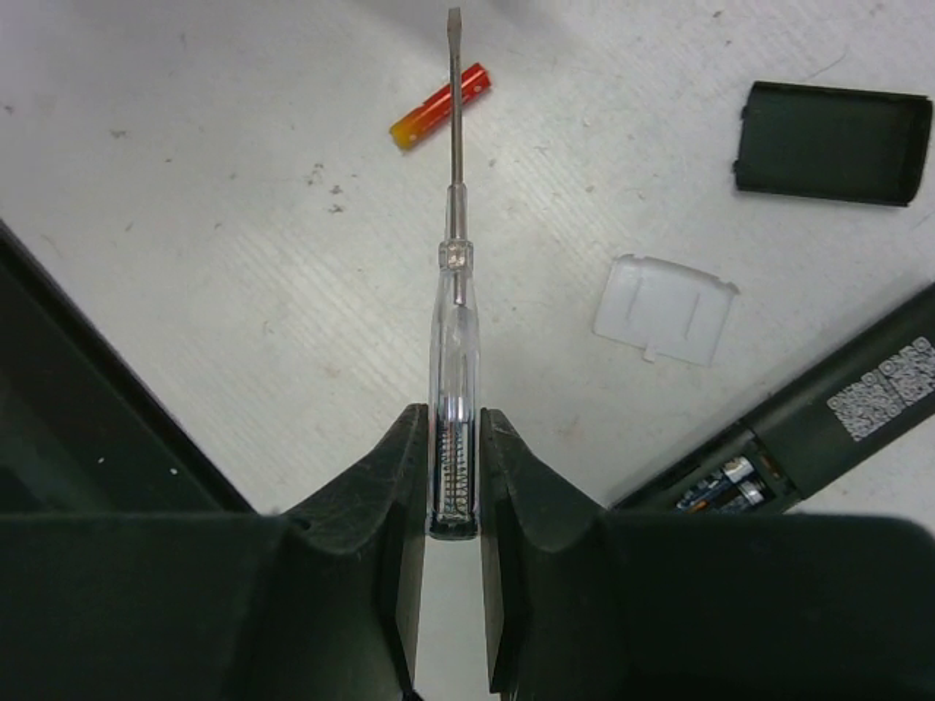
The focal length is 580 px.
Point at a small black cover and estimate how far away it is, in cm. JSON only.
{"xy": [813, 142], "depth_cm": 21.2}
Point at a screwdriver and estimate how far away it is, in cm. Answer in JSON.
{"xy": [456, 339], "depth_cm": 14.0}
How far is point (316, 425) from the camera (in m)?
0.243
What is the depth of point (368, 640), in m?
0.059
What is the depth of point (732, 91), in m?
0.217
